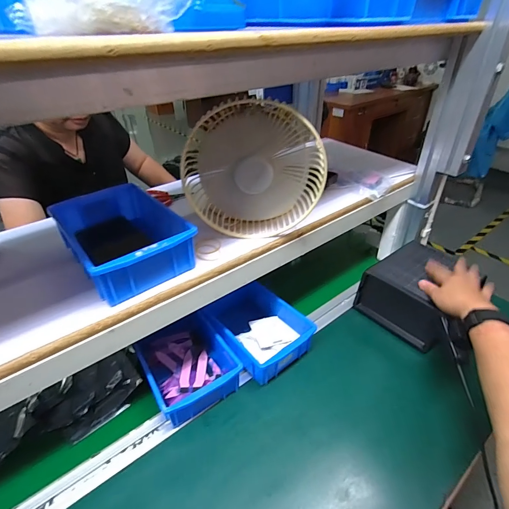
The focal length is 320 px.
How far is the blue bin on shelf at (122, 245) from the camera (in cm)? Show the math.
Opposite edges: (88, 277), (195, 226)
Actual span ≈ 16.6 cm
Span in the image = √((195 - 88)² + (277 - 226)²) = 119 px
Depth = focal length · actual span / span in the image = 320 · 16.6 / 119 = 44.6 cm
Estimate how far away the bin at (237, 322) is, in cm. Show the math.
Opposite edges: (235, 290), (292, 363)
Actual span ≈ 17.8 cm
Span in the image = √((292 - 235)² + (363 - 290)²) = 93 px
Depth = focal length · actual span / span in the image = 320 · 17.8 / 93 = 61.2 cm
